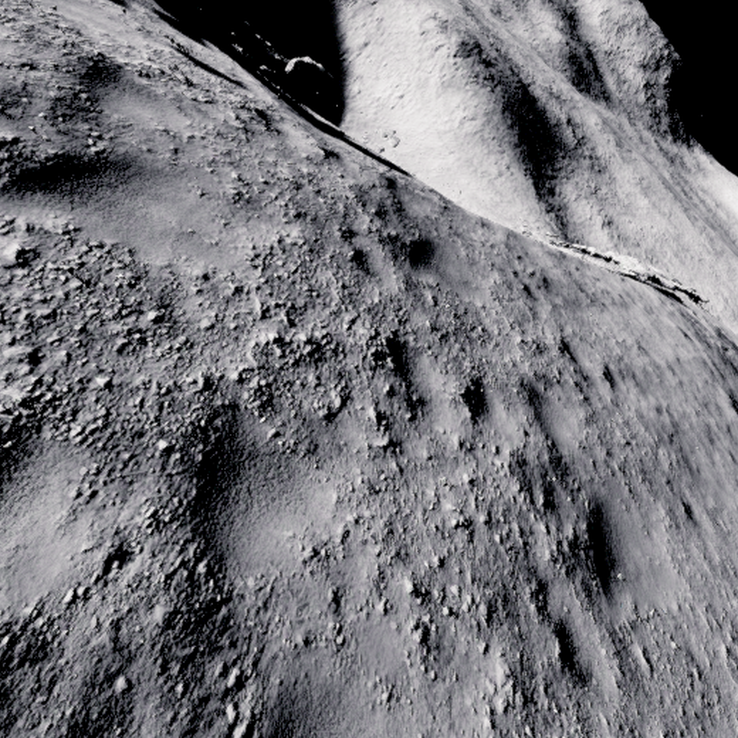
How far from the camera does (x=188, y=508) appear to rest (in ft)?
8.42

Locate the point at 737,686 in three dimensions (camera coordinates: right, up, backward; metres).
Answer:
(3.77, -3.23, -4.75)

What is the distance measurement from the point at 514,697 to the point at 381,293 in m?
3.66

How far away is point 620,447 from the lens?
637cm

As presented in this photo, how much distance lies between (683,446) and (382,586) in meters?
7.35

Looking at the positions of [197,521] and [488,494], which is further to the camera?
[488,494]

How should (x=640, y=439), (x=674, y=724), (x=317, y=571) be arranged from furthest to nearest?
(x=640, y=439) → (x=674, y=724) → (x=317, y=571)

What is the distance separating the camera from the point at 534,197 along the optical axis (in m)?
65.1

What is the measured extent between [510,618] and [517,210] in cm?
6143

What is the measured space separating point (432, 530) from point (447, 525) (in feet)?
0.60

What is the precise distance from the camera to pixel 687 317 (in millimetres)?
18031

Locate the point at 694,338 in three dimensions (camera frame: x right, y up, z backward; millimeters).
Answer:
(11048, 1068, -15176)

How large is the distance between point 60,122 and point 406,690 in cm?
479

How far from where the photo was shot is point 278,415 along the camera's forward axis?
10.7 ft

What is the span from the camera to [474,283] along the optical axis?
6.83 meters

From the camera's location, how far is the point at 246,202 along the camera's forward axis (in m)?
4.48

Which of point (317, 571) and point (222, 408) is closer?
point (317, 571)

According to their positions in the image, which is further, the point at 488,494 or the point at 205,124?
the point at 205,124

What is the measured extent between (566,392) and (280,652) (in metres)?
5.22

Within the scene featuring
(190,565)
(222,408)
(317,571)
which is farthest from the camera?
(222,408)

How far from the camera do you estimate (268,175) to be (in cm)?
502

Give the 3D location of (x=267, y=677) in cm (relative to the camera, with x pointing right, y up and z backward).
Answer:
(-50, -153, -235)

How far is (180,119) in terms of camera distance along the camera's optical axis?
15.1 ft
